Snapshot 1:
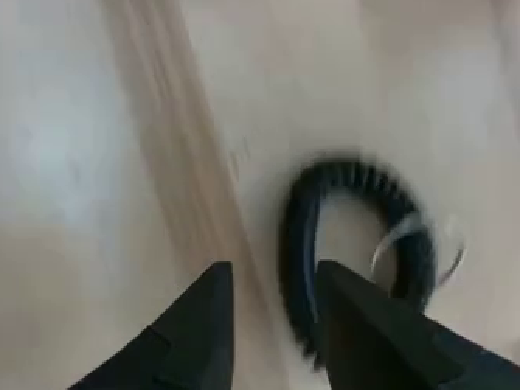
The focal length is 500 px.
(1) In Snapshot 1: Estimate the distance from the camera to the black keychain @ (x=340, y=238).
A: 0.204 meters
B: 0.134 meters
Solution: B
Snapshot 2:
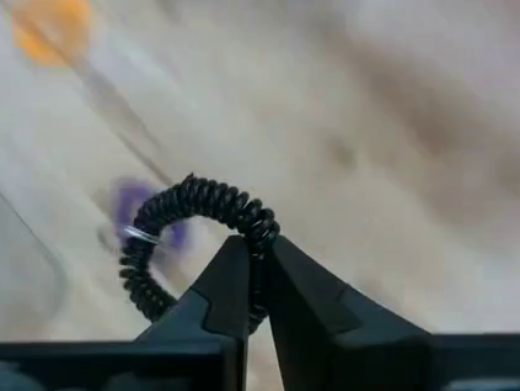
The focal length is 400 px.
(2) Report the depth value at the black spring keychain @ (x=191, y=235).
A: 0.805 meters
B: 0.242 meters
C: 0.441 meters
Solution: B
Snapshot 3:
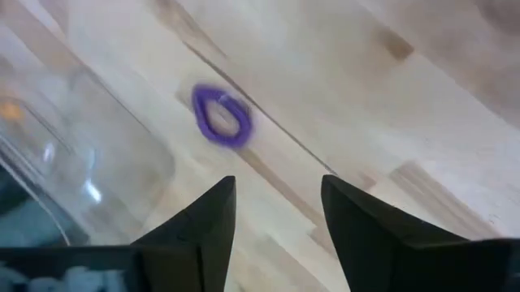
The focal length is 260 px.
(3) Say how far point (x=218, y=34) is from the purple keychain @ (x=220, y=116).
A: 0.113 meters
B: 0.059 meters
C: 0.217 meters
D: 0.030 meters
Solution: B
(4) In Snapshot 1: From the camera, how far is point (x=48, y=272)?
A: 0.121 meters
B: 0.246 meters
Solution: A
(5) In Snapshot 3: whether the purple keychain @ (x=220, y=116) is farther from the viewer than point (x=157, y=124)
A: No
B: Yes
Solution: A
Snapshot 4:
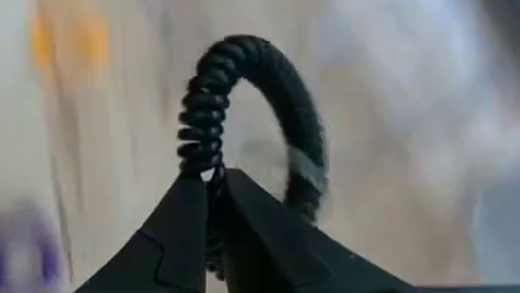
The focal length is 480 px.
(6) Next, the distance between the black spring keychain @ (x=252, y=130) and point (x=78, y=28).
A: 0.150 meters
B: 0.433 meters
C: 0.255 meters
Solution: A
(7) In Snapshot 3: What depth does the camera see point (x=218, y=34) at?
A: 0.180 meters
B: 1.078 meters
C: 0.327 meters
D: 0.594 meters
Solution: A
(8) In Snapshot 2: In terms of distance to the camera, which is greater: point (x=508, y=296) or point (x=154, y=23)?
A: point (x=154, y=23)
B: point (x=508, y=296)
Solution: A
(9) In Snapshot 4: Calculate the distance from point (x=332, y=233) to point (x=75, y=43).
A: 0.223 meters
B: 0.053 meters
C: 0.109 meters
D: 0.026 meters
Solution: A
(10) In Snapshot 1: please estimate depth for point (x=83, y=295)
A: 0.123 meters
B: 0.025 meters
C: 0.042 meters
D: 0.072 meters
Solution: A
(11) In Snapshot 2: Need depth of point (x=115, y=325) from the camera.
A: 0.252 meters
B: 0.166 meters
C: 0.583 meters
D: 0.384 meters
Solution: A
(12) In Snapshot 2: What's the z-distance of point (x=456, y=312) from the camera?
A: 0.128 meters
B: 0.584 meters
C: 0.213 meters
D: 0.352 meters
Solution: C
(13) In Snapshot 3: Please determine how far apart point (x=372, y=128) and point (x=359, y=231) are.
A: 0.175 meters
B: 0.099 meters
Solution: B
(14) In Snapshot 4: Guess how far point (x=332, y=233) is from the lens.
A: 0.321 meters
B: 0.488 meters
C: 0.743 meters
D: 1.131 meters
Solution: A
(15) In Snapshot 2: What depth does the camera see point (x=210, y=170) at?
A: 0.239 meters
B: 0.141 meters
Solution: A
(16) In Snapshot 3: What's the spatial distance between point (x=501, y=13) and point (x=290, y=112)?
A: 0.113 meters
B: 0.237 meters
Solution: A
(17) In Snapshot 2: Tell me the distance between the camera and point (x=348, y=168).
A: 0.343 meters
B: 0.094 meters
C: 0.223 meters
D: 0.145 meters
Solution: C
